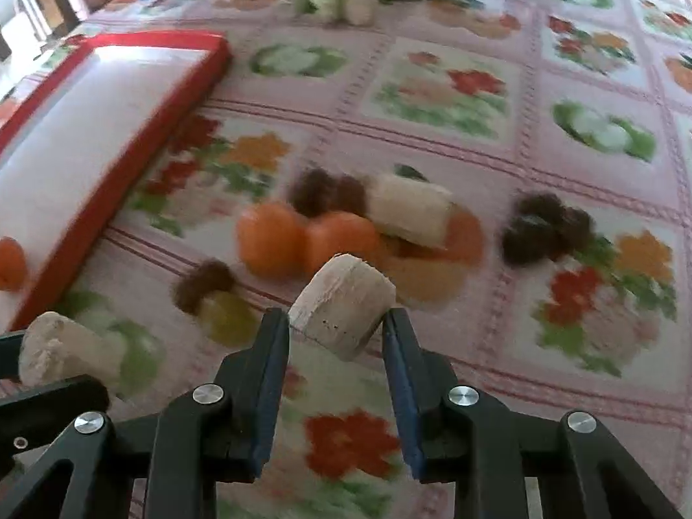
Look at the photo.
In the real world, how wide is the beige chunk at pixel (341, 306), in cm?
2.5 cm.
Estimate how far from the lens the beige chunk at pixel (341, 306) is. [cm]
11.4 cm.
